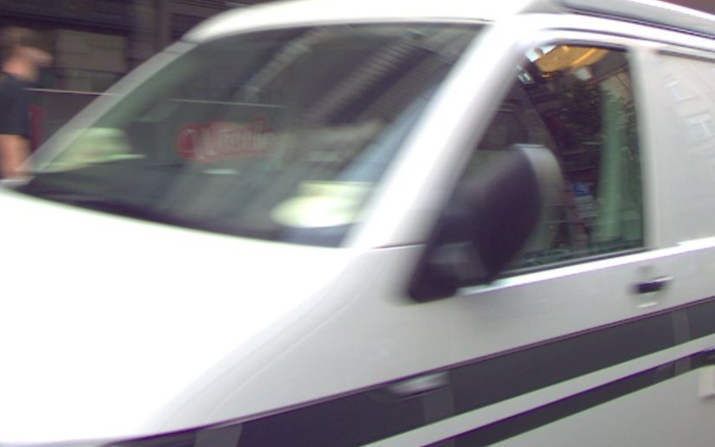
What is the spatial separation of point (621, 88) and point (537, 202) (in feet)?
1.36

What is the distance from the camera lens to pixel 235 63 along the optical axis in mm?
2814

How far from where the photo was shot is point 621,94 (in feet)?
9.12

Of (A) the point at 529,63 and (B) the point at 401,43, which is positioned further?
(A) the point at 529,63

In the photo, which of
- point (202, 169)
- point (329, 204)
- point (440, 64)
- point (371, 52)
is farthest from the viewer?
point (329, 204)

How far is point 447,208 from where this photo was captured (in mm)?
2895

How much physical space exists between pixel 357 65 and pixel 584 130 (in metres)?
0.76

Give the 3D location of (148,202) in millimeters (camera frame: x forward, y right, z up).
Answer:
(2050, -506, 50)

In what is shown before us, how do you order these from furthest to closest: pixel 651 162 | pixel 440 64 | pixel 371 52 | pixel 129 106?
1. pixel 129 106
2. pixel 651 162
3. pixel 371 52
4. pixel 440 64

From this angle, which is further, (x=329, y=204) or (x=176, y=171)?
(x=329, y=204)

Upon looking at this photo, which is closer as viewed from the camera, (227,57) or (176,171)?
(176,171)

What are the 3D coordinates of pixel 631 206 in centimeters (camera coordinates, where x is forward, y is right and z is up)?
(267, 82, 5)

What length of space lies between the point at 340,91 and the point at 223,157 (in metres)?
0.37

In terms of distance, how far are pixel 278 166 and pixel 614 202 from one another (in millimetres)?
1124

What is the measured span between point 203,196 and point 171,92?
114cm

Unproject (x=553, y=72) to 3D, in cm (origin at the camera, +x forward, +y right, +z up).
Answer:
(246, 55, 41)

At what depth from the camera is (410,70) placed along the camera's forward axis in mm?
2125

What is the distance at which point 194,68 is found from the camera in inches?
122

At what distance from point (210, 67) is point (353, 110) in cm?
115

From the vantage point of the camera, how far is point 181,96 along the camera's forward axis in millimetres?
3125

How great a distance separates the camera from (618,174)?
8.54 feet

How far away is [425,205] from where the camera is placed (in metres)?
3.15

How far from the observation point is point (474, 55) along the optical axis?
196cm
